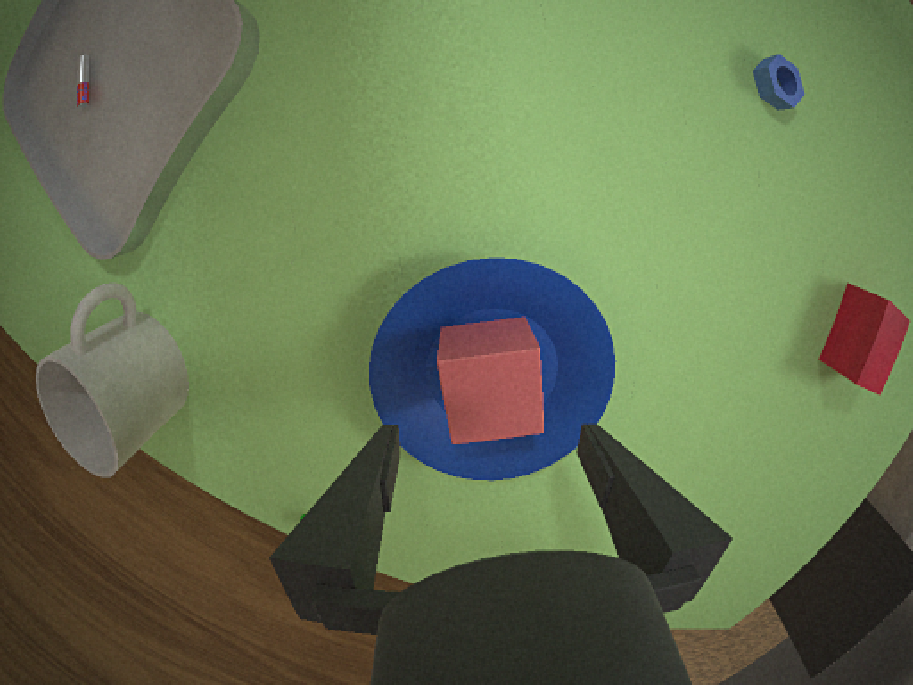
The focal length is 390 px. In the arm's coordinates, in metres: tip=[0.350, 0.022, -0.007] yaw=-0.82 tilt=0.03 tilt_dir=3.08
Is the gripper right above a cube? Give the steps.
Cube: at (491, 380)
Going straight down, the gripper lands at: (487, 404)
Offset right in the image ≈ 0.001 m
Offset up in the image ≈ 0.013 m
Image right, in the arm's axes = (cos(yaw), sin(yaw)) = (cos(-0.82), sin(-0.82)) = (0.682, -0.731)
Image up, in the arm's axes = (-sin(yaw), cos(yaw)) = (0.731, 0.682)
Move = offset right × image right + offset up × image up = 0.001 × (0.682, -0.731) + 0.013 × (0.731, 0.682) = (0.010, 0.008) m
Goal = tip + move = (0.350, 0.022) + (0.010, 0.008) = (0.360, 0.030) m
Distance to move = √(0.010² + 0.008²) = 0.013 m
Lined up (within 0.02 m)? 0.013 < 0.02, so yes
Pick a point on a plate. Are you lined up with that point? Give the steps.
Plate: at (482, 300)
Going straight down, the gripper lands at: (487, 404)
Offset right in the image ≈ -0.002 m
Offset up in the image ≈ 0.039 m
Image right, in the arm's axes = (cos(yaw), sin(yaw)) = (cos(-0.82), sin(-0.82)) = (0.682, -0.731)
Image up, in the arm's axes = (-sin(yaw), cos(yaw)) = (0.731, 0.682)
Move = offset right × image right + offset up × image up = -0.002 × (0.682, -0.731) + 0.039 × (0.731, 0.682) = (0.027, 0.028) m
Goal = tip + move = (0.350, 0.022) + (0.027, 0.028) = (0.377, 0.050) m
Distance to move = √(0.027² + 0.028²) = 0.039 m
Lined up (within 0.02 m)? 0.039 ≥ 0.02, so no
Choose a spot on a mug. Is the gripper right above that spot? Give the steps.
Mug: at (116, 379)
Going straight down, the gripper lands at: (487, 404)
Offset right in the image ≈ -0.220 m
Offset up in the image ≈ 0.008 m
Image right, in the arm's axes = (cos(yaw), sin(yaw)) = (cos(-0.82), sin(-0.82)) = (0.682, -0.731)
Image up, in the arm's axes = (-sin(yaw), cos(yaw)) = (0.731, 0.682)
Move = offset right × image right + offset up × image up = -0.220 × (0.682, -0.731) + 0.008 × (0.731, 0.682) = (-0.144, 0.166) m
Goal = tip + move = (0.350, 0.022) + (-0.144, 0.166) = (0.206, 0.188) m
Distance to move = √((-0.144)² + 0.166²) = 0.220 m
Lined up (within 0.02 m)? 0.220 ≥ 0.02, so no
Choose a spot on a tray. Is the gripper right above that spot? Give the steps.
Tray: at (123, 104)
Going straight down, the gripper lands at: (487, 404)
Offset right in the image ≈ -0.250 m
Offset up in the image ≈ 0.185 m
Image right, in the arm's axes = (cos(yaw), sin(yaw)) = (cos(-0.82), sin(-0.82)) = (0.682, -0.731)
Image up, in the arm's axes = (-sin(yaw), cos(yaw)) = (0.731, 0.682)
Move = offset right × image right + offset up × image up = -0.250 × (0.682, -0.731) + 0.185 × (0.731, 0.682) = (-0.035, 0.309) m
Goal = tip + move = (0.350, 0.022) + (-0.035, 0.309) = (0.315, 0.331) m
Distance to move = √((-0.035)² + 0.309²) = 0.311 m
Lined up (within 0.02 m)? 0.311 ≥ 0.02, so no
